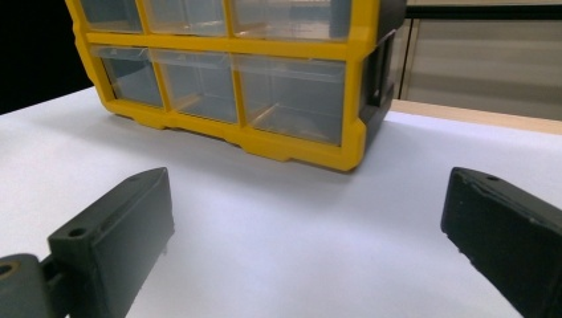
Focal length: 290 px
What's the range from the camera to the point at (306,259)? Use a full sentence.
The point at (306,259) appears at a camera distance of 20.0 centimetres.
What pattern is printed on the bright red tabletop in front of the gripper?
The surface isn't red; it's plain white.
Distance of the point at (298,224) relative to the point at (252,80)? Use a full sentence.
Measured in 3D, the distance from the point at (252,80) to the point at (298,224) is 15.2 centimetres.
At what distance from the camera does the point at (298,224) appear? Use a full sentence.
By my estimate, the point at (298,224) is 22.9 centimetres from the camera.
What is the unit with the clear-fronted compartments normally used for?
It is used for storing and sorting small items such as screws or craft parts.
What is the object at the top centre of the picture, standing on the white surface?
A small-parts drawer organizer
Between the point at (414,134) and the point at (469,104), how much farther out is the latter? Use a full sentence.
The additional distance from the camera to the point at (469,104), beyond the point at (414,134), is 74.6 centimetres.
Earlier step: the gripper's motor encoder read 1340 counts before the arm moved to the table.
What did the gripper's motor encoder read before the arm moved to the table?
1340 counts
